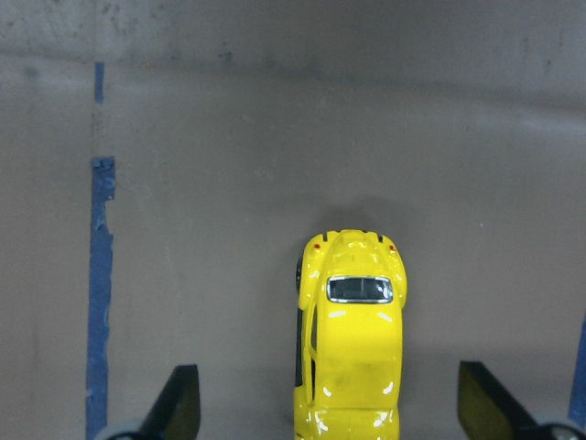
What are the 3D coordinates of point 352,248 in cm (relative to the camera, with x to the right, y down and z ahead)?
(2.3, 1.4, 18.0)

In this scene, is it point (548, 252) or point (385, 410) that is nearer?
point (385, 410)

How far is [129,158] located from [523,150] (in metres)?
0.182

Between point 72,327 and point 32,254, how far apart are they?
0.039 metres

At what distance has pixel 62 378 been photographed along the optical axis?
202 millimetres

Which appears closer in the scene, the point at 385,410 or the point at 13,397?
the point at 385,410

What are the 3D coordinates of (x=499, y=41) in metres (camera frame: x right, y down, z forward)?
(0.091, -0.080, 0.192)

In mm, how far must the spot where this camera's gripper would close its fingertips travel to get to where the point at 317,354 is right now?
11

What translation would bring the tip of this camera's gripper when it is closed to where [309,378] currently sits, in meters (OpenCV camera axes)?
(-0.006, 0.007, 0.017)

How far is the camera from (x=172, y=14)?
0.186 m

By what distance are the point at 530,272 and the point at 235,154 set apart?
0.151 metres

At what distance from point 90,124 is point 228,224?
0.076 meters

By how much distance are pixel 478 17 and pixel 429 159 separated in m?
0.067

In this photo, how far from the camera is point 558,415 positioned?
212mm

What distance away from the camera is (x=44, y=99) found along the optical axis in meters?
0.188

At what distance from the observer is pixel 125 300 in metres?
0.199

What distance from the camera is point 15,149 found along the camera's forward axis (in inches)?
7.49

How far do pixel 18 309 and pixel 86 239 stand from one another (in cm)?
4.7

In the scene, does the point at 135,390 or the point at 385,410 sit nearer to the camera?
the point at 385,410

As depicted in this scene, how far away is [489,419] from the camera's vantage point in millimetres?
122

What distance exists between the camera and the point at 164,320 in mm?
201

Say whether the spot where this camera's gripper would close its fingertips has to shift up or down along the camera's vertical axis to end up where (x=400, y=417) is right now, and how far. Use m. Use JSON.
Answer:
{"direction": "down", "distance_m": 0.039}

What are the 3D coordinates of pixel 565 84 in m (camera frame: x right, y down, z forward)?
(0.123, -0.061, 0.194)

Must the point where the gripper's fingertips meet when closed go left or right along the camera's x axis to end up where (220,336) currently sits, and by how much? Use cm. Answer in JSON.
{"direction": "left", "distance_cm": 4.8}

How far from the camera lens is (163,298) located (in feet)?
0.655
